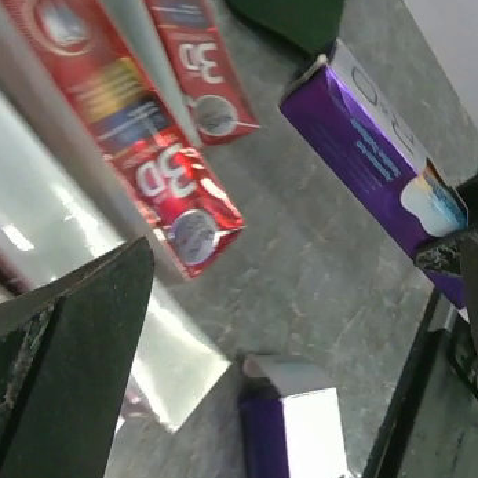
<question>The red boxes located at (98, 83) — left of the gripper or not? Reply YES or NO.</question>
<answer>YES</answer>
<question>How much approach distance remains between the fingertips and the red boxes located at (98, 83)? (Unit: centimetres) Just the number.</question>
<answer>13.5</answer>
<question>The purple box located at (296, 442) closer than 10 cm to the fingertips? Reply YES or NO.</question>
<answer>NO</answer>
